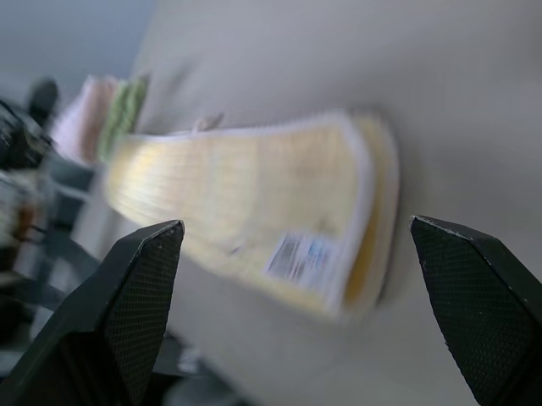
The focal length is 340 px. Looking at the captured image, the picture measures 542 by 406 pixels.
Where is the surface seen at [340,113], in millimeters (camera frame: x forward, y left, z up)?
(195, -44, 52)

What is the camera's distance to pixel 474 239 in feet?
0.244

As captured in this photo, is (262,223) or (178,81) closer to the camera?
(262,223)

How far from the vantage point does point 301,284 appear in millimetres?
178

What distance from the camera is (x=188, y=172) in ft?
1.051

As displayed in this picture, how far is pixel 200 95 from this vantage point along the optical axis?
383 millimetres

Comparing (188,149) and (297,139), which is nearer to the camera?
(297,139)

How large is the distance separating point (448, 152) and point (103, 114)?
57.6cm

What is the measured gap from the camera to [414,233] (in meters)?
0.101

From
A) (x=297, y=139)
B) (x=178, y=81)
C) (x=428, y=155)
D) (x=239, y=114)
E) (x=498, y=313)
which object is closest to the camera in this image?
(x=498, y=313)

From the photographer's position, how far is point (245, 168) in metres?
0.249

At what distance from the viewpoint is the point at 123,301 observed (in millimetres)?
62

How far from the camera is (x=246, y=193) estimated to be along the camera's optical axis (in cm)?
24.0

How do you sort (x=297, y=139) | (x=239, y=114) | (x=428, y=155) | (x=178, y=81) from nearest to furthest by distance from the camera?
(x=428, y=155) → (x=297, y=139) → (x=239, y=114) → (x=178, y=81)

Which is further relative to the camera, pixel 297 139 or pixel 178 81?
pixel 178 81

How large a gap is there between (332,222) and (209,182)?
141mm

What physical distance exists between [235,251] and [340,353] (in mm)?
101

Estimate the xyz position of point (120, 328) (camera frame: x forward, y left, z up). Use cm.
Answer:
(6.1, 2.7, -2.4)

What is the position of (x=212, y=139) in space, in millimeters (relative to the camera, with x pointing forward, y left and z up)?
(298, 48, 55)

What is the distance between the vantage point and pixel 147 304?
7.3 centimetres

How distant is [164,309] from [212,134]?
0.766 ft

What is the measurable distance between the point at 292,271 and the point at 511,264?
12.6 centimetres
